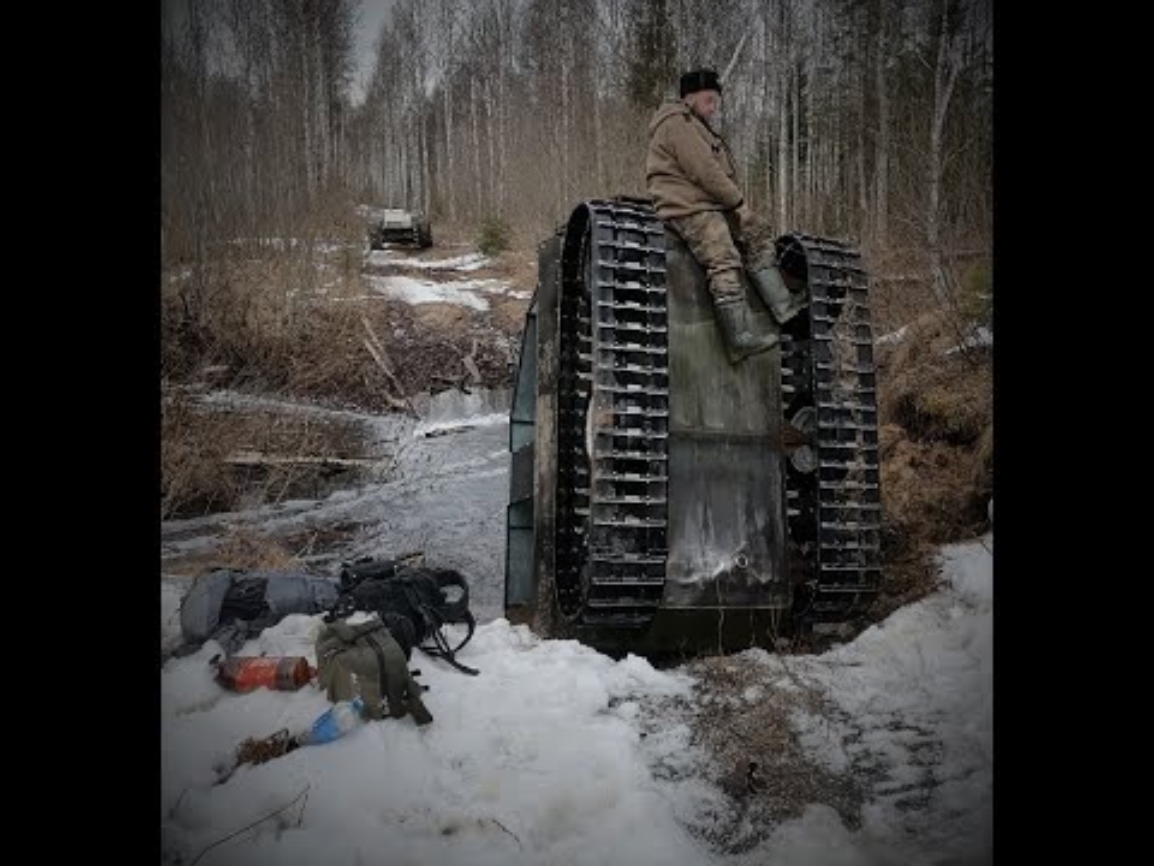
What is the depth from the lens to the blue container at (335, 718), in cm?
264.8
